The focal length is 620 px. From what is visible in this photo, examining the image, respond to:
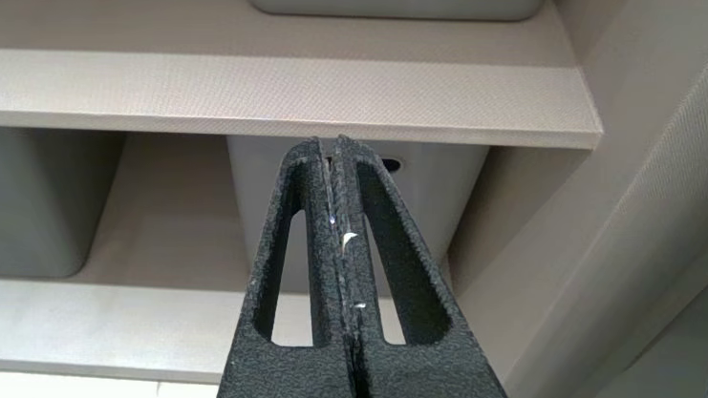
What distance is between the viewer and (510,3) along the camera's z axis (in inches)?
18.57

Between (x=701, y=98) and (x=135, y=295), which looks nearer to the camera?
(x=701, y=98)

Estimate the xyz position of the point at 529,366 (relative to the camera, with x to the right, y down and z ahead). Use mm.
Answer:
(160, 154, 596)

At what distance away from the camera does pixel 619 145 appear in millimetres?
411

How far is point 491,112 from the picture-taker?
0.432 meters

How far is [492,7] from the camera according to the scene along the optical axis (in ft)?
1.556

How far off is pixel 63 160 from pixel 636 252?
568 mm

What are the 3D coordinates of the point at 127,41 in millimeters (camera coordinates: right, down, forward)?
(-172, -120, 447)

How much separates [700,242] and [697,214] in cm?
3.0

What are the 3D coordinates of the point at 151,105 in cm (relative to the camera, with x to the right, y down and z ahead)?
(-13.9, -6.4, 40.7)

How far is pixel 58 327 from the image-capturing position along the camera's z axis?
732mm

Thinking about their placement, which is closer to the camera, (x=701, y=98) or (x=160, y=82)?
(x=701, y=98)

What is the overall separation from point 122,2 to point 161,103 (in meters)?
0.128

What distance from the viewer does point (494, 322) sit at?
65.3 cm

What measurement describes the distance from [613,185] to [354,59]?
0.195 m

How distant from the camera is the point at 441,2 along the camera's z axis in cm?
46.8

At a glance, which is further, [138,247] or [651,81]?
[138,247]

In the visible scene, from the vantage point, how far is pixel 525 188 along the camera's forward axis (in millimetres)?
567

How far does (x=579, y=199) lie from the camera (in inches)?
18.33

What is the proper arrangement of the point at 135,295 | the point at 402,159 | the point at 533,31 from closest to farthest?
1. the point at 533,31
2. the point at 402,159
3. the point at 135,295

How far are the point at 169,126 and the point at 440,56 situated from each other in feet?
0.672

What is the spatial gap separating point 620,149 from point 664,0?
0.094 m

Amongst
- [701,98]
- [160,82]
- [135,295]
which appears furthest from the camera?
[135,295]
